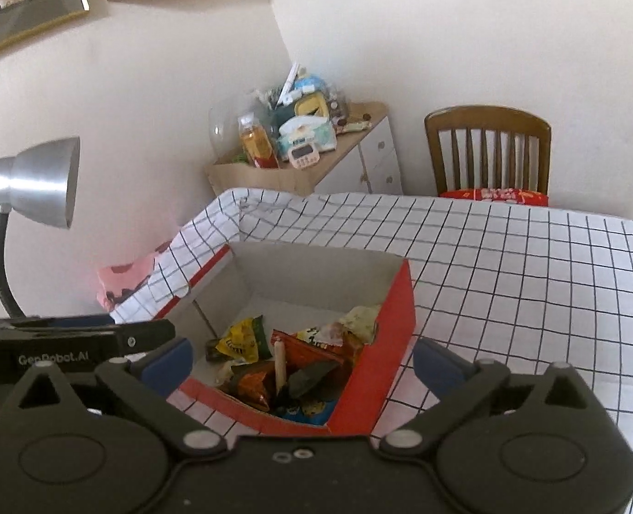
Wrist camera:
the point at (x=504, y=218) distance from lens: 531mm
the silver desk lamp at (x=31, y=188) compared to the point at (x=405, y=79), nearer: the silver desk lamp at (x=31, y=188)
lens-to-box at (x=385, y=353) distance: 328mm
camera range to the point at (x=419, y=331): 409mm
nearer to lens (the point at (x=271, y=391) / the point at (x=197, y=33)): the point at (x=271, y=391)
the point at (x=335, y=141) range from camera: 938mm
